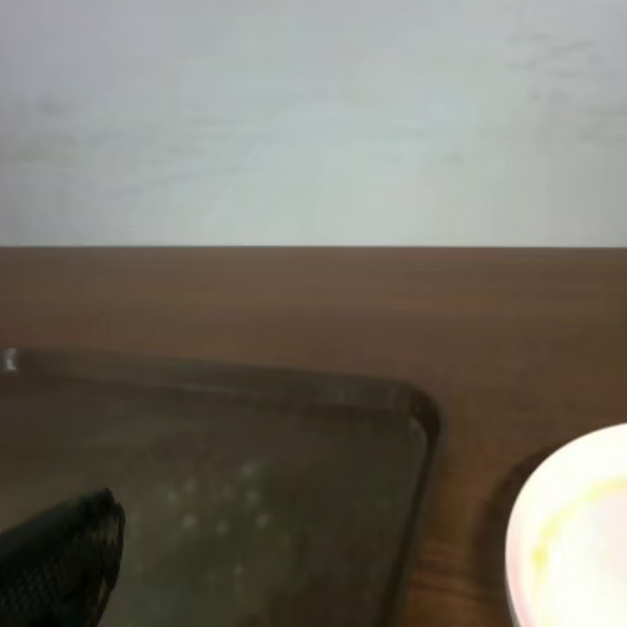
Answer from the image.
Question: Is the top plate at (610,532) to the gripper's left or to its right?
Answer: right

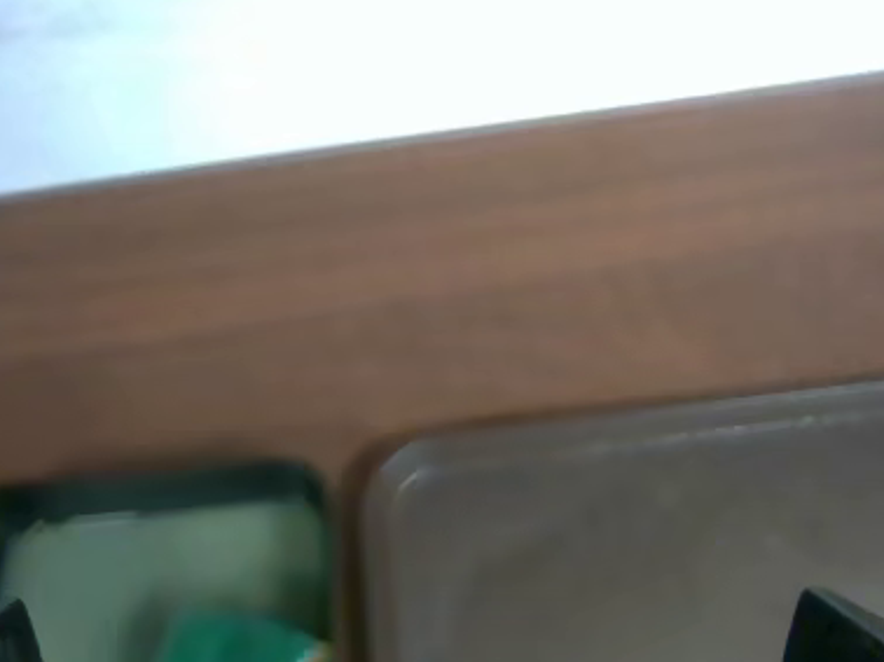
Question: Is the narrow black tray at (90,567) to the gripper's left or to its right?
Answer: left

